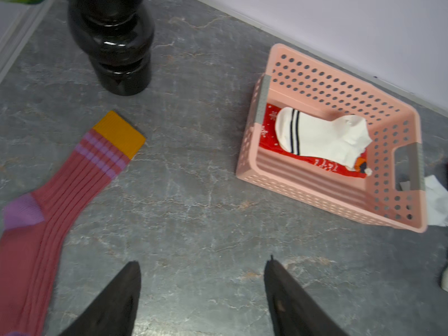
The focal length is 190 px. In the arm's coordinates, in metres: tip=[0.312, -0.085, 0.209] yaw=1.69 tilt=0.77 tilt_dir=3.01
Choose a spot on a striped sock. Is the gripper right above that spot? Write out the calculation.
Striped sock: pixel (40, 216)
Where the gripper would land: (167, 239)
Offset right in the picture: about -0.168 m
Offset up in the picture: about 0.030 m
Picture right, in the arm's axes = (cos(yaw), sin(yaw)) = (cos(1.69), sin(1.69)) = (-0.119, 0.993)
Picture up, in the arm's axes = (-sin(yaw), cos(yaw)) = (-0.993, -0.119)
Move = offset right * picture right + offset up * picture up = -0.168 * (-0.119, 0.993) + 0.030 * (-0.993, -0.119) = (-0.010, -0.170) m
New position = tip + move = (0.312, -0.085) + (-0.010, -0.170) = (0.302, -0.255) m
Length of the move = sqrt((-0.010)^2 + (-0.170)^2) = 0.170 m
Lined up (within 0.02 m)? 0.170 >= 0.02, so no
